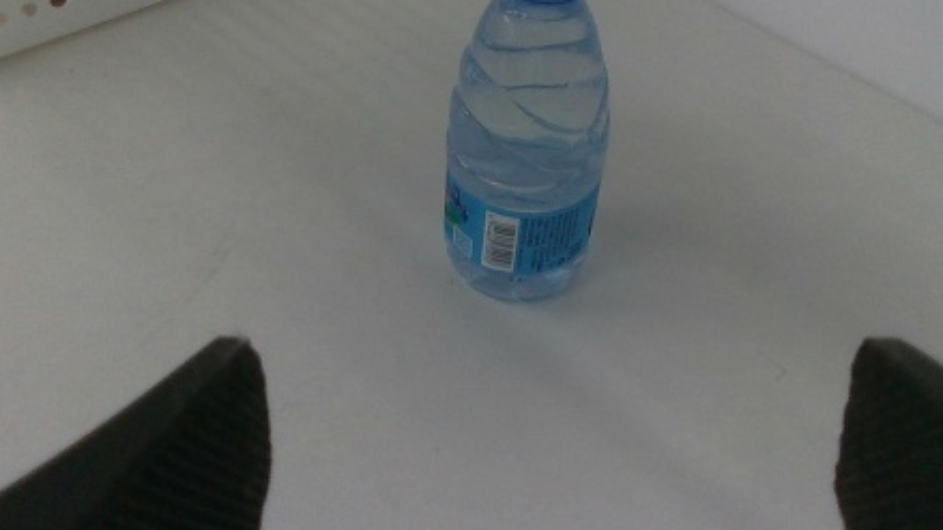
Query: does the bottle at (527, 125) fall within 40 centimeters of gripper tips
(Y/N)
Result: Y
